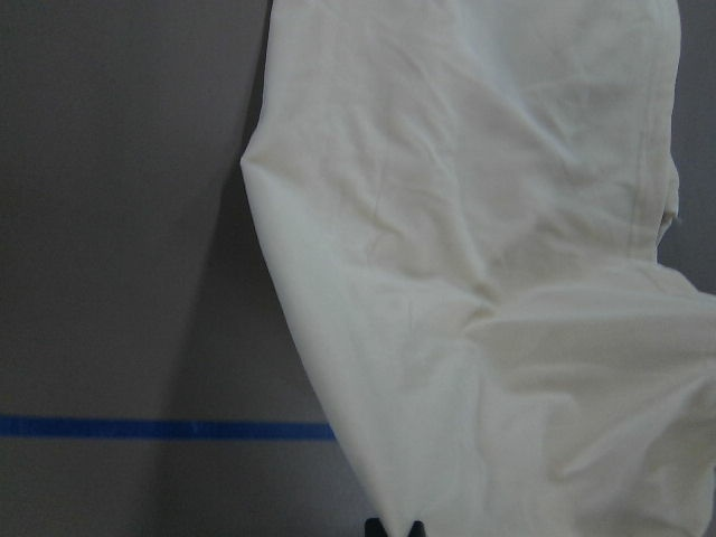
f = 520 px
[INFO] farther object (the point at 660,214 | the point at 111,132): The point at 660,214
[INFO] farther from lens, the point at 597,295 or the point at 286,26: The point at 597,295
[INFO] the point at 111,132 → the point at 181,495 length: 7.5 inches
